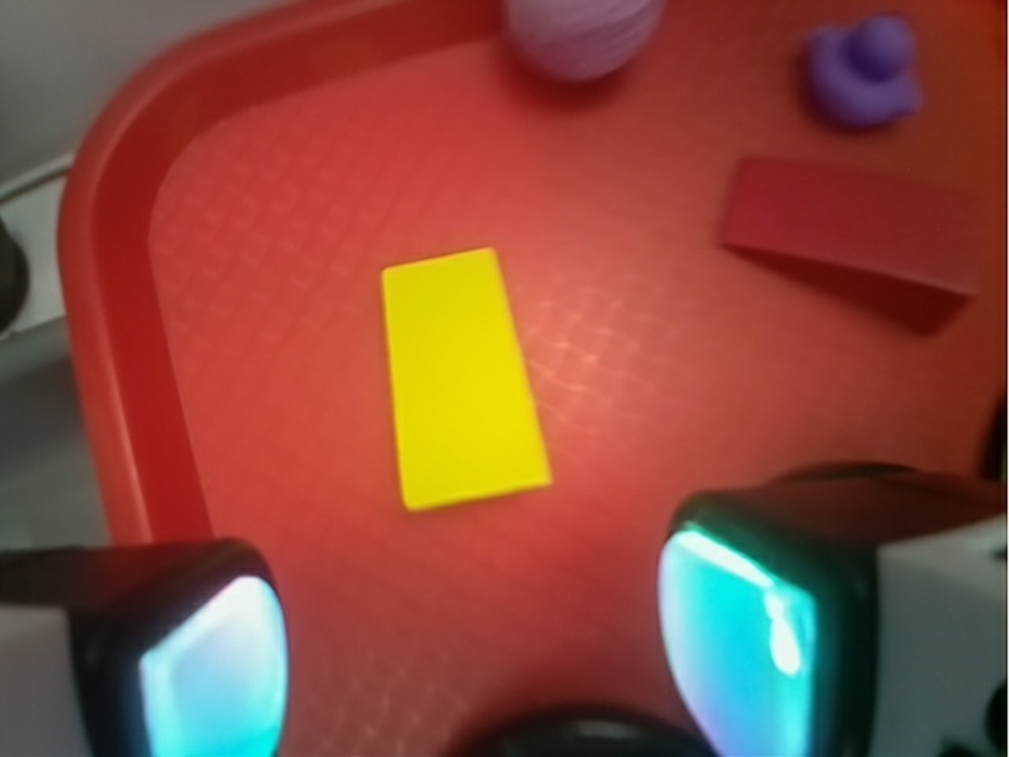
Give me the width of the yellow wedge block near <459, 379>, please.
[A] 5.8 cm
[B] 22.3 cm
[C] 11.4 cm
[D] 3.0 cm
[D]
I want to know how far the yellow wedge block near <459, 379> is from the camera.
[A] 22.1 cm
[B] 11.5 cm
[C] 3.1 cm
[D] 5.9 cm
[B]
